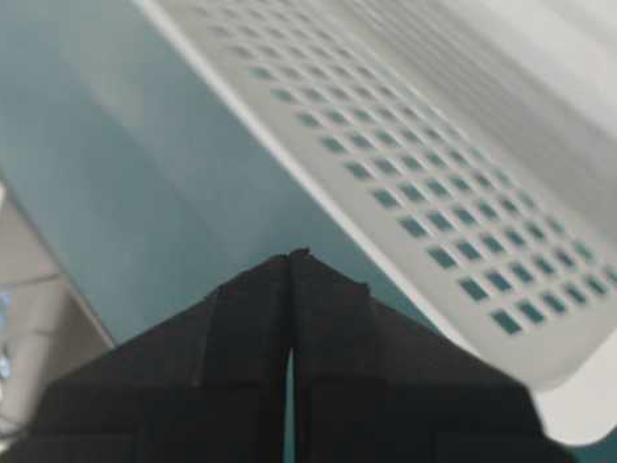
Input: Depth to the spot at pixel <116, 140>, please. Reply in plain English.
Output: Along the camera's viewing axis, the spot at pixel <116, 140> is 0.509 m out.
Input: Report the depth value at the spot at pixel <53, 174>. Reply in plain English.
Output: Looking through the camera, the spot at pixel <53, 174> is about 0.550 m away.
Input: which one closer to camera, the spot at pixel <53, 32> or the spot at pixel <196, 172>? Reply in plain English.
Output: In this photo, of the spot at pixel <53, 32> and the spot at pixel <196, 172>, the one closer to the camera is the spot at pixel <196, 172>.
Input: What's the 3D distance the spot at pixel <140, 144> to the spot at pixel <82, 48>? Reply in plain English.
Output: The spot at pixel <140, 144> and the spot at pixel <82, 48> sit about 0.078 m from each other.
